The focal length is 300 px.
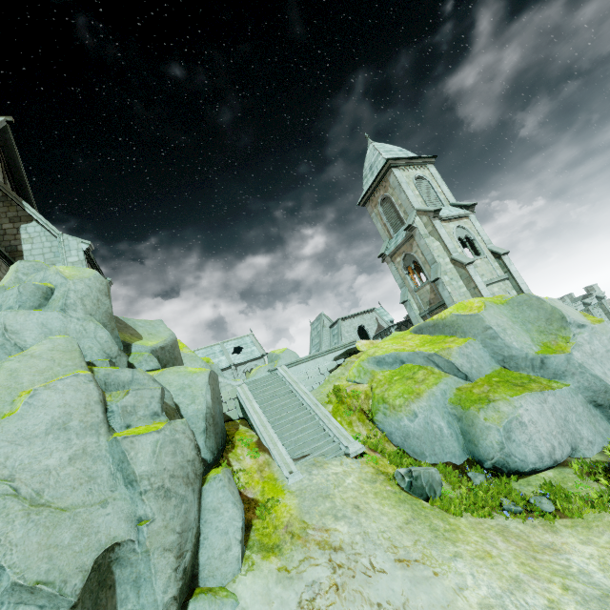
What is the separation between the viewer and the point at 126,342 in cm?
1223

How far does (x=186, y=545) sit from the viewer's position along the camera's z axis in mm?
7004

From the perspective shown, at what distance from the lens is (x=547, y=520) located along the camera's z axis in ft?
30.4

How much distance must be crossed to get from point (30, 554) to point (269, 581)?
5.08m

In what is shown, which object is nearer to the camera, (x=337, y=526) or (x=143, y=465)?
(x=143, y=465)

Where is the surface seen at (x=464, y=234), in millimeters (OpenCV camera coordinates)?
(12783, -5609, 24422)

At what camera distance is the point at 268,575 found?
756 cm

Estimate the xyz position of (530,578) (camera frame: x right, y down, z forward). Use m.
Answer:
(5.32, 6.45, 7.20)

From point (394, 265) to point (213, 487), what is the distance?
77.3ft

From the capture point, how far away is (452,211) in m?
25.2

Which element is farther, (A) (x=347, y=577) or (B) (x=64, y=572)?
(A) (x=347, y=577)

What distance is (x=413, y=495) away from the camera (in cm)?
976

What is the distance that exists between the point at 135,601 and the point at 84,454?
3.08 m

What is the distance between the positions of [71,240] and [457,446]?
20.8 m

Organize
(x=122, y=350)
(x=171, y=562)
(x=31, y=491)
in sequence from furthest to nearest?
(x=122, y=350)
(x=171, y=562)
(x=31, y=491)

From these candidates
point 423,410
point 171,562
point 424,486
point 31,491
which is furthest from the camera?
point 423,410

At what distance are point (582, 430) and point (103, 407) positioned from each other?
55.1ft

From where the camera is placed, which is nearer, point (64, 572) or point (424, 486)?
point (64, 572)

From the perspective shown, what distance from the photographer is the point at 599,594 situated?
6.85m

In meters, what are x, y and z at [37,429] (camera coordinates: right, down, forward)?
(-5.44, 2.53, 6.20)

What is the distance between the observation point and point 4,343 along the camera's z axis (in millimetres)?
8867

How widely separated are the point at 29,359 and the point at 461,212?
2775 cm

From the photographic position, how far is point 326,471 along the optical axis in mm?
10891
